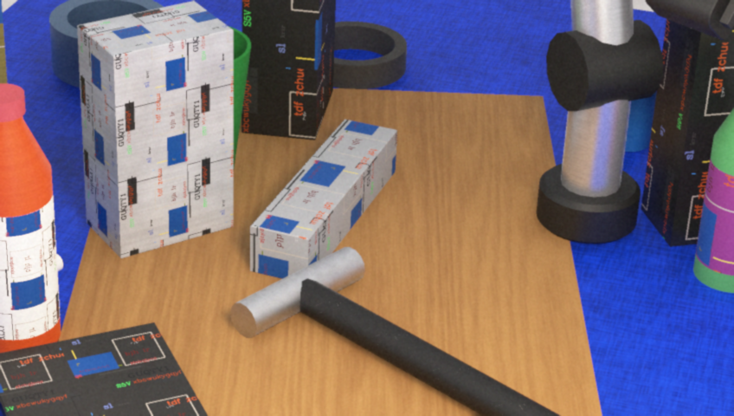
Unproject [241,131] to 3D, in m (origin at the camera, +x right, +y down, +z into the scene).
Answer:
(-0.107, -0.066, 1.493)

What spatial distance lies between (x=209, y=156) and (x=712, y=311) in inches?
15.40

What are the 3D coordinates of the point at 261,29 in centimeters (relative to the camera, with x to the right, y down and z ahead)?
(-8.7, -14.8, 144.3)

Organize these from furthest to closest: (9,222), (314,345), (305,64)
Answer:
(305,64) → (314,345) → (9,222)

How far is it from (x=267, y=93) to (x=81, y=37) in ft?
0.785

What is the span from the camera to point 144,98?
1257 millimetres

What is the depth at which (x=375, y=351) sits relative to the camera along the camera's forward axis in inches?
47.29

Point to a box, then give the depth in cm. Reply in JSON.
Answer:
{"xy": [157, 126], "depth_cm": 127.4}

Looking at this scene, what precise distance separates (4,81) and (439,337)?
0.392 m

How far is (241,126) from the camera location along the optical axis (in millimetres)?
1491

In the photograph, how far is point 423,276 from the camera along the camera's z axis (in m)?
1.306

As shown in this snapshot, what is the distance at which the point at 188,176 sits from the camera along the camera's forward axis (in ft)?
4.300

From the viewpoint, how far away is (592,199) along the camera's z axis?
1346 millimetres

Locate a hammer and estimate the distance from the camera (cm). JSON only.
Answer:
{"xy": [375, 334], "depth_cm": 119.9}

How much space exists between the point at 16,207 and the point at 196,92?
19.5cm

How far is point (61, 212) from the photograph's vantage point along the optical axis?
137.1 cm

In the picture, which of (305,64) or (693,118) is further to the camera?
(305,64)

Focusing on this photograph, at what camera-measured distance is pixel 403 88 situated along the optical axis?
62.49 inches

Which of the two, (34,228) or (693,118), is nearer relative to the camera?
(34,228)
